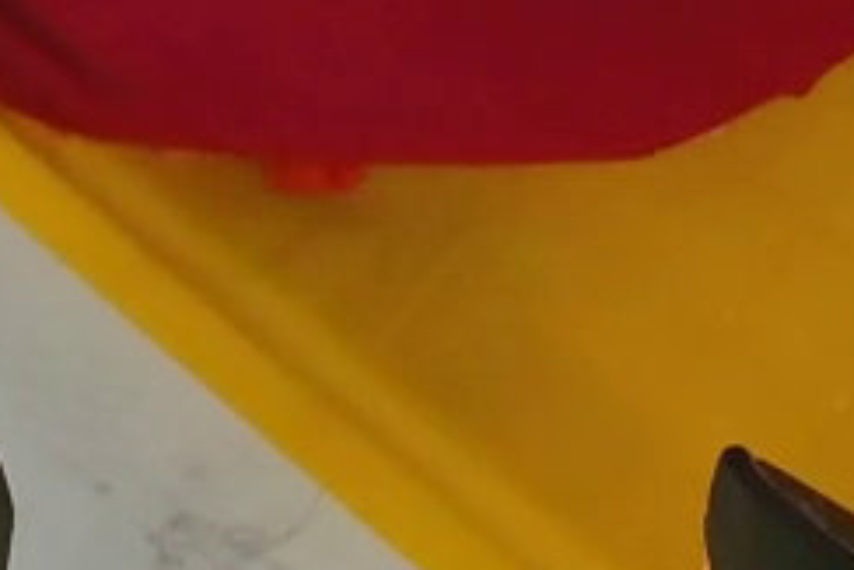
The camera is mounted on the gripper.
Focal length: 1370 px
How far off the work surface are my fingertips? Roughly 14.0 cm.
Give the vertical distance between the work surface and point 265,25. Roughly 5.6 cm.
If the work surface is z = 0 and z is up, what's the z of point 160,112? Roughly 4.5 cm.
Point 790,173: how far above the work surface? Roughly 0.0 cm.
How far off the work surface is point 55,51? Roughly 4.9 cm.
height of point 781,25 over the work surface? Roughly 4.0 cm.
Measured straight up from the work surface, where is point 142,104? Roughly 4.6 cm.
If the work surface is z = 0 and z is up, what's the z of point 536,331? Roughly 0.0 cm.
